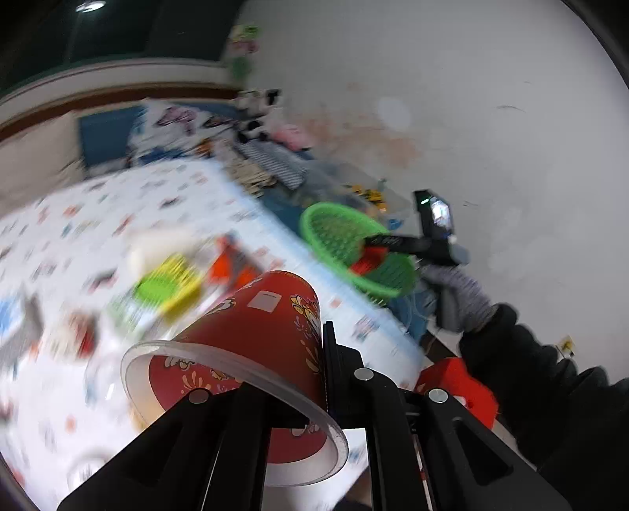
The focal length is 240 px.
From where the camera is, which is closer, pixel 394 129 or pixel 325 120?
pixel 394 129

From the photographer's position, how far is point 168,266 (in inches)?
9.31

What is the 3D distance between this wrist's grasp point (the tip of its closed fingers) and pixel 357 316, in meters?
0.226

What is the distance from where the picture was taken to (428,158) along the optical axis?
89.7 cm

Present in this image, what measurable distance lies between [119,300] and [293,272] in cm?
24.7

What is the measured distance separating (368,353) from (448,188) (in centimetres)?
89.4

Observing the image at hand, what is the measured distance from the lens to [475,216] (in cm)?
84.7

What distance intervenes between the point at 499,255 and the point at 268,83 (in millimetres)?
1667

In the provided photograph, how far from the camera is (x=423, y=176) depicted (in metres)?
0.939

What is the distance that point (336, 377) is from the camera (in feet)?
0.261

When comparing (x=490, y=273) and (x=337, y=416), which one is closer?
(x=337, y=416)

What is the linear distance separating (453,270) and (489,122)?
84.8cm

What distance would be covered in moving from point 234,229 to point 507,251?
1.038 metres

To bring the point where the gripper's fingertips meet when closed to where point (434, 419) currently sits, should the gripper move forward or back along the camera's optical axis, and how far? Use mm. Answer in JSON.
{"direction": "back", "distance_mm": 77}

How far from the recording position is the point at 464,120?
0.718 metres

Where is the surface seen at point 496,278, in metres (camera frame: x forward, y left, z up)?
(0.852, -0.813, -0.048)

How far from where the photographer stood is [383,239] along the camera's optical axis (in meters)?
0.376

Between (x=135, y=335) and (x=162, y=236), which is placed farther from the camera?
(x=162, y=236)

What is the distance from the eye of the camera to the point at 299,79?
111.7cm

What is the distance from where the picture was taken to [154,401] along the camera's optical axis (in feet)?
0.273

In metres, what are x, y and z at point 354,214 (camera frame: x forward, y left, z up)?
(0.575, -0.100, 0.129)

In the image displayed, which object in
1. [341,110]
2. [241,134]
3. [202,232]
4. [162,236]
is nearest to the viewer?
[162,236]

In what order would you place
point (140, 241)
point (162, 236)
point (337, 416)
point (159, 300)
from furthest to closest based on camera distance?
point (162, 236) > point (140, 241) > point (159, 300) > point (337, 416)

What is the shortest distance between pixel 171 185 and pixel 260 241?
25.2 centimetres

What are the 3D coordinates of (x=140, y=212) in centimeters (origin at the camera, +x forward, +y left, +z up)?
(33.9, 30.6, 9.7)

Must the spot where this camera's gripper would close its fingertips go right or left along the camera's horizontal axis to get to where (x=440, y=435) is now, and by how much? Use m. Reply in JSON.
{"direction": "right", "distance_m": 0.034}

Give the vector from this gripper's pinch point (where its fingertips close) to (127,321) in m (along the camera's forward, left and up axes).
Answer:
(0.042, 0.173, -0.016)
